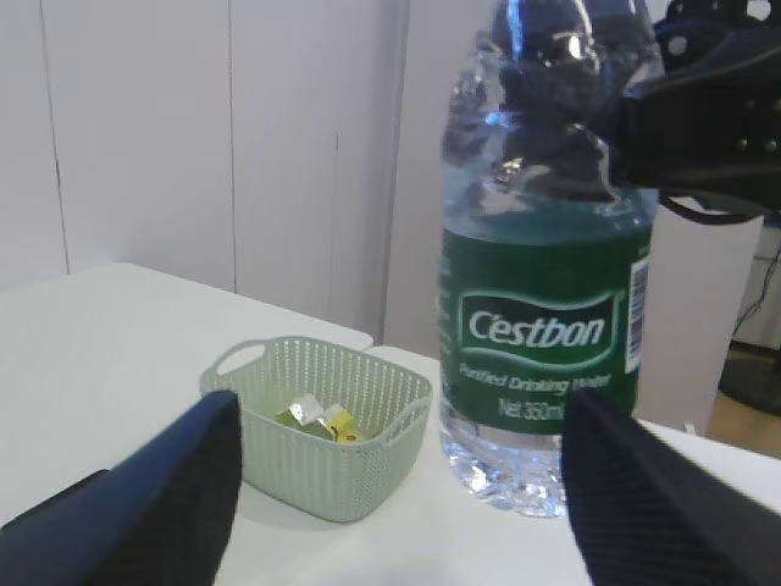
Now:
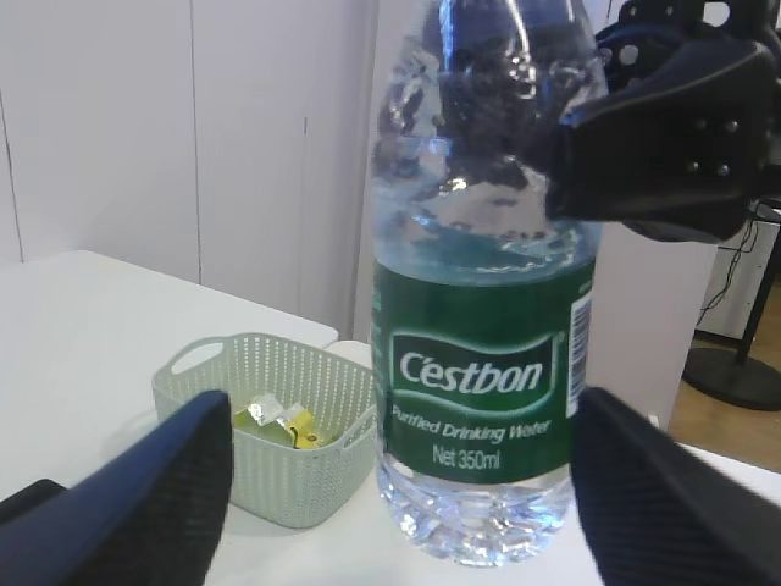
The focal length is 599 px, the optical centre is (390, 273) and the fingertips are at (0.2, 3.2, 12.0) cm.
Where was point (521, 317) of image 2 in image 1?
[585, 274]
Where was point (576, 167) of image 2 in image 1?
[639, 136]
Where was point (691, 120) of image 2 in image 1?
[741, 100]
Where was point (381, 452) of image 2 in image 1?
[446, 410]
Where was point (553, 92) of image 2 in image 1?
[616, 71]
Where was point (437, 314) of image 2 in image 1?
[506, 273]
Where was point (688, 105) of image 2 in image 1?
[737, 87]
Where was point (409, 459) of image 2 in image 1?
[475, 413]
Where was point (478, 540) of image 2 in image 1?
[540, 490]
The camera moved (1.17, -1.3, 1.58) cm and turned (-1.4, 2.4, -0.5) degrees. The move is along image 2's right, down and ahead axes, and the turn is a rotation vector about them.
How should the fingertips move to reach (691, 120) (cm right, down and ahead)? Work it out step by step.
In image 1: (741, 100)
Lens distortion: small
With the camera's turn undone = (741, 100) rotated by (1.4, -2.4, 0.5) degrees = (712, 91)
Parallax in y = 91 - 120 = -29 px
Pixels from centre = 91 - 273 = -182 px
Depth = (focal length × move down - pixels from centre × move ahead) / parallax = (599 × (-1.3) - (-182) × 1.58) / (-29) = (-778.7 - (-287.56)) / (-29) = -491.14 / (-29) = 16.9 cm
Right of the camera = (x - centre x) × depth / focal length = (691 - 390) × 16.9 / 599 = 8.5 cm
Down from the camera = (y - centre y) × depth / focal length = (120 - 273) × 16.9 / 599 = -4.3 cm
From the fingertips = (right, down, depth) - fingertips = (8.5, -4.3, 16.9) - (0.2, 3.2, 12.0) = (8.3, -7.5, 4.9) cm
Between the fingers? no
